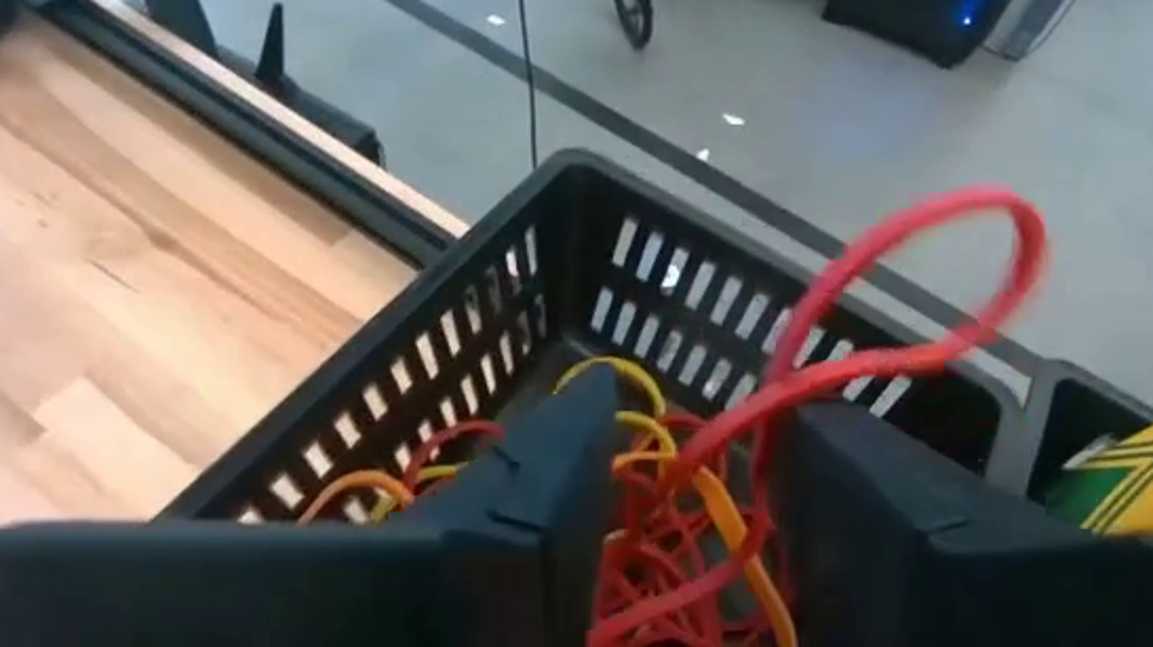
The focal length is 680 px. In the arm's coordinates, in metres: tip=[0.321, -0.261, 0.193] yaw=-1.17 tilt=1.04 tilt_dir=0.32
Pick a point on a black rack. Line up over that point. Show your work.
Black rack: pixel (422, 384)
Spot straight below the gripper: (590, 638)
Offset right in the image ≈ -0.051 m
Offset up in the image ≈ 0.016 m
Image right, in the arm's axes = (cos(yaw), sin(yaw)) = (cos(-1.17), sin(-1.17)) = (0.390, -0.921)
Image up, in the arm's axes = (-sin(yaw), cos(yaw)) = (0.921, 0.390)
Move = offset right × image right + offset up × image up = -0.051 × (0.390, -0.921) + 0.016 × (0.921, 0.390) = (-0.005, 0.053) m
Goal = tip + move = (0.321, -0.261) + (-0.005, 0.053) = (0.316, -0.208) m
Length of the move = √((-0.005)² + 0.053²) = 0.053 m
Lined up to begin with (within 0.02 m)? 0.053 ≥ 0.02, so no
